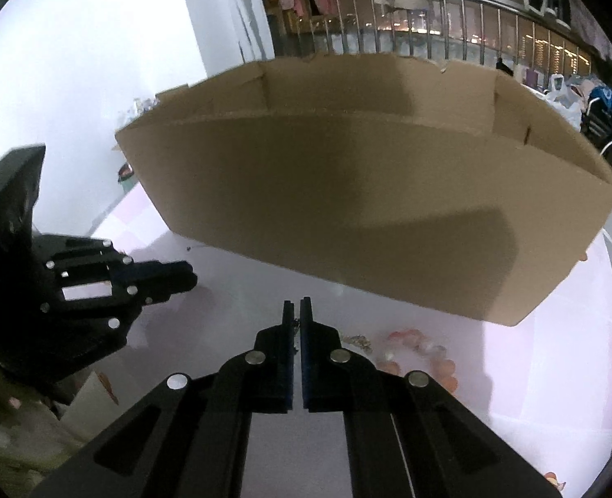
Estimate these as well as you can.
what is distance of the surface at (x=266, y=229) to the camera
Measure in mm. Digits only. 150
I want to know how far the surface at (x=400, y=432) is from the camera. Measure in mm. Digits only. 57
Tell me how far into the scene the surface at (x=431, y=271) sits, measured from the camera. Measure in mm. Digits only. 117
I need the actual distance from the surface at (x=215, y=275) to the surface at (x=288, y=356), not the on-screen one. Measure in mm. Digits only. 124
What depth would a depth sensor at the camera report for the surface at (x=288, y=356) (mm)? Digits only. 84
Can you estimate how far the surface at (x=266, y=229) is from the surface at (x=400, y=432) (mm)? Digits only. 126
